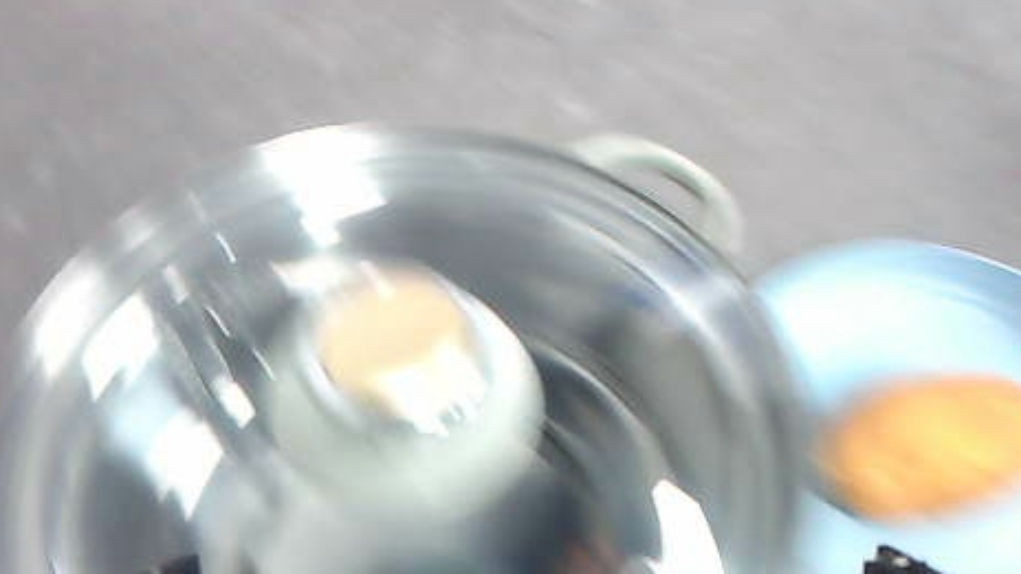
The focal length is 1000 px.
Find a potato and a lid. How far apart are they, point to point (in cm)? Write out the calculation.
Potato: at (938, 443), depth ≈ 41.4 cm
Lid: at (146, 403), depth ≈ 33.3 cm
Gap across the image ≈ 29.6 cm
Depth gap = 41.4 - 33.3 = 8.1 cm
Straight-line distance = √(gap across the image² + depth gap²) = √(29.6² + 8.1²) = 30.7 cm
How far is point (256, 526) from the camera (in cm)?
38.9
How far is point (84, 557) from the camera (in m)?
0.296
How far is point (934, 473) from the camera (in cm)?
41.4
